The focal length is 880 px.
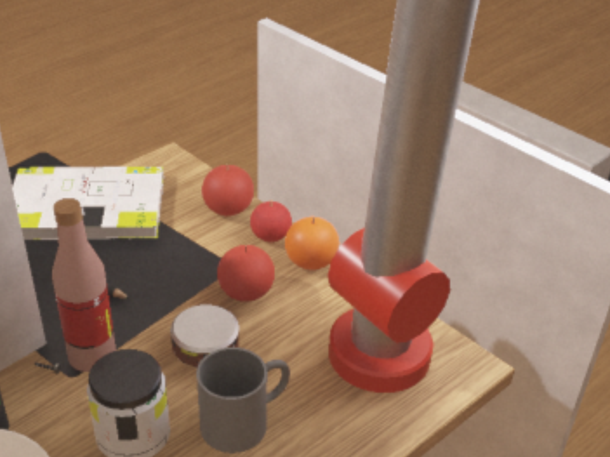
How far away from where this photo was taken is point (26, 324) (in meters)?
1.052

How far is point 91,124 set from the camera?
2735 mm

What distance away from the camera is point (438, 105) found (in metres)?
0.850

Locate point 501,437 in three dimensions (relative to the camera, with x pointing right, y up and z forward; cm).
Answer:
(32.8, -34.9, 148.4)

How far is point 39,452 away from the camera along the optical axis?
896 mm

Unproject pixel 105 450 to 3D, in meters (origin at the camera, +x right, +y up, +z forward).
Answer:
(-0.220, -0.245, 0.948)

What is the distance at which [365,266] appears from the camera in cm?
98.5

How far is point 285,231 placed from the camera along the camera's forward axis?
49.25 inches

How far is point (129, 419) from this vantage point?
2.968ft

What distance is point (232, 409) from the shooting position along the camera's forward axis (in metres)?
0.926

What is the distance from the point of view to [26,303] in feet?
3.401
